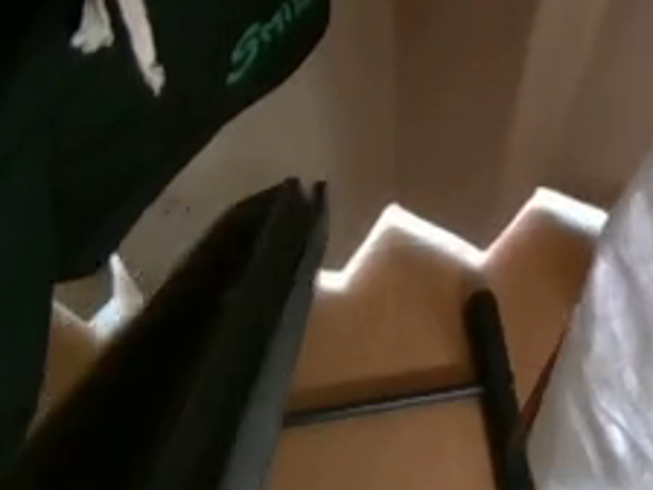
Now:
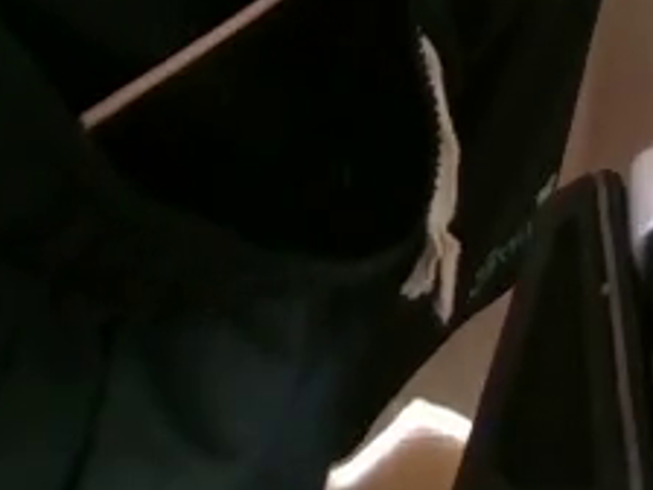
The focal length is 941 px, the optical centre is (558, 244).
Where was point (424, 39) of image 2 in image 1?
out of view
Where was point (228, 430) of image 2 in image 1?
out of view
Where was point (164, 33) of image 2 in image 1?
out of view
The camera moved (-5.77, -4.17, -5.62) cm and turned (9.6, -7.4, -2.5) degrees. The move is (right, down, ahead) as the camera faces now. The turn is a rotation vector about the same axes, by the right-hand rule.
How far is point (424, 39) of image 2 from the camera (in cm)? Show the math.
In image 1: out of view, so can't triangulate
Depth by eye ≈ 29.5 cm
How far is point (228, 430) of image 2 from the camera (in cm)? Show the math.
In image 1: out of view, so can't triangulate
Depth by eye ≈ 28.6 cm
